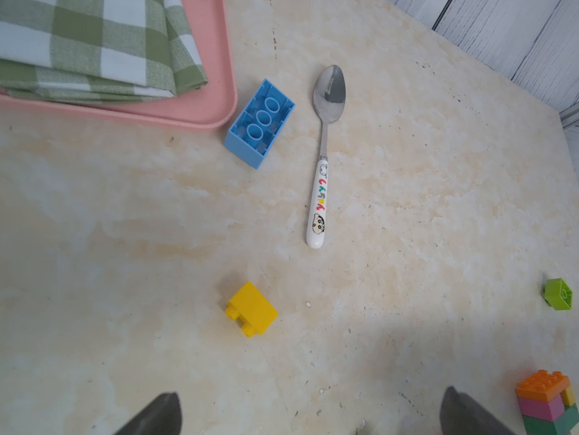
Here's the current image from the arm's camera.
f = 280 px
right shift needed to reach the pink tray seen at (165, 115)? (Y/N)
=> N
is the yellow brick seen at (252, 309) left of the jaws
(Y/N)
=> Y
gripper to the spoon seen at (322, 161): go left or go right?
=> right
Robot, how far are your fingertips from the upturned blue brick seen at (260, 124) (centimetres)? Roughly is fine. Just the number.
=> 19
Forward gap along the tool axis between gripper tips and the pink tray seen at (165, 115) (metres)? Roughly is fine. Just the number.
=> 0.16
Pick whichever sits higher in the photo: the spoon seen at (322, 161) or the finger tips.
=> the spoon seen at (322, 161)
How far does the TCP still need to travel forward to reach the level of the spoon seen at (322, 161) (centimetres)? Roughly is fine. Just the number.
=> 21
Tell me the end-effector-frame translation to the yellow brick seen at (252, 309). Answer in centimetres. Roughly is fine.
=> left by 4 / down by 4 / forward by 9
